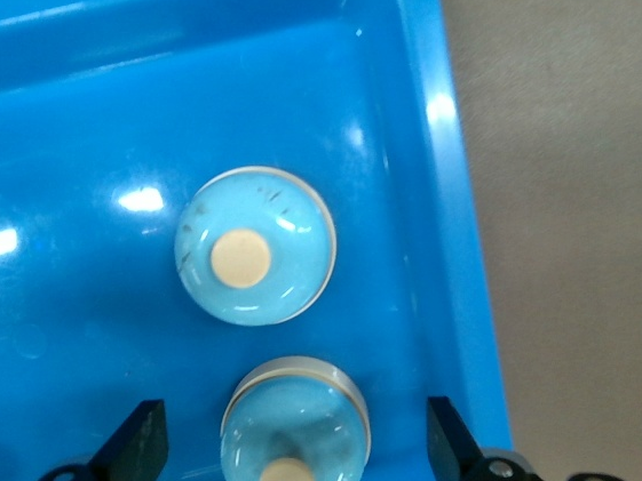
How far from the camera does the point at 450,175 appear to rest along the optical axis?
0.16m

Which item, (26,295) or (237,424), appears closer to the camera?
(237,424)

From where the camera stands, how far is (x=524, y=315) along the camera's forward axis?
193 millimetres

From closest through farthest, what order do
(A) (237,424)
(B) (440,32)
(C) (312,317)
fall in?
(B) (440,32) → (A) (237,424) → (C) (312,317)

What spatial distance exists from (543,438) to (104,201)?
223 millimetres

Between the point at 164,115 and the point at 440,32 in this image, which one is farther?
the point at 164,115

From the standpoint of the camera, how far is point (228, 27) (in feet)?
0.58

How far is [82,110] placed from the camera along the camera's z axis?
0.19 metres

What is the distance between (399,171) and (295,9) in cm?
7.5

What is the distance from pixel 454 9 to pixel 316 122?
0.07 m

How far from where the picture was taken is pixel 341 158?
0.611ft

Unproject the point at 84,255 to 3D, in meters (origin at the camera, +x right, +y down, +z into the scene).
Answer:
(-0.104, 0.007, 0.195)

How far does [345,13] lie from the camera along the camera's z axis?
176 millimetres

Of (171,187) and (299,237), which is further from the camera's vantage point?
(171,187)

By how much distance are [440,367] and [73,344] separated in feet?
0.53

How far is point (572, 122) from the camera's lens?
0.604ft

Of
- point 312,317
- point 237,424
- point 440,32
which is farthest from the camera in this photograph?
point 312,317

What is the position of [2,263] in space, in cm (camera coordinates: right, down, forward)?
(-14.1, 1.0, 19.6)

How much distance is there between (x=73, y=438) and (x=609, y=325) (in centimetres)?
24.9

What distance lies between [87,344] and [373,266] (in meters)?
0.13

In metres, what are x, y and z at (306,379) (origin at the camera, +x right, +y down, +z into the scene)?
(-0.006, 0.057, 0.180)

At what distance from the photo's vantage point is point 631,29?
179 mm

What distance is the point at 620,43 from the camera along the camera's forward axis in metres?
0.18
